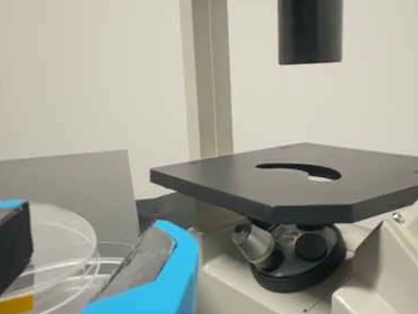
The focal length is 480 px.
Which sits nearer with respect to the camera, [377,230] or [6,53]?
[377,230]

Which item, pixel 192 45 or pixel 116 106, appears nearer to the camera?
pixel 192 45

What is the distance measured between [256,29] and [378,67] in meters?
0.265

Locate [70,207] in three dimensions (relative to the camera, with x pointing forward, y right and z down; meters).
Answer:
(0.368, -0.103, 0.038)

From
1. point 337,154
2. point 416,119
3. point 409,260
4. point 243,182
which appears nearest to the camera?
point 409,260

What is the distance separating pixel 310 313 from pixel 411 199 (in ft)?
0.311

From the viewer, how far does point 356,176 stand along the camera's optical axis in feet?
0.993

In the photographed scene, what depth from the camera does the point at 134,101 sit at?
0.939 m

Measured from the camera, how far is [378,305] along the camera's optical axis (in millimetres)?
263

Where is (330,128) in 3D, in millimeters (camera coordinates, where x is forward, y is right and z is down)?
(658, 164, -38)

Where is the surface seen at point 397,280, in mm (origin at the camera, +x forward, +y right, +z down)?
(256, 102, 67)

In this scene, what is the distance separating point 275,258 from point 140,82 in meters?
0.659

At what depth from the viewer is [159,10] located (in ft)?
2.940

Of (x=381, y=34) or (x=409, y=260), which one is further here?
(x=381, y=34)

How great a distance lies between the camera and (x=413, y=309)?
25.0 cm

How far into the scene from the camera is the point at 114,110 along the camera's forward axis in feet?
3.098

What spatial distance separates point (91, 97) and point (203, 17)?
562 millimetres

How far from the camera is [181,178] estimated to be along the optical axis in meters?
0.330

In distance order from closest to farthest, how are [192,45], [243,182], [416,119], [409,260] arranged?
[409,260] < [243,182] < [192,45] < [416,119]

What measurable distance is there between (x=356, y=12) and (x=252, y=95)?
253 mm

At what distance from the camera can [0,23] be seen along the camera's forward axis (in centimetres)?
91.1

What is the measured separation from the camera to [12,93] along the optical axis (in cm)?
93.9

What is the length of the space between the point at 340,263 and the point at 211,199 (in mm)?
104
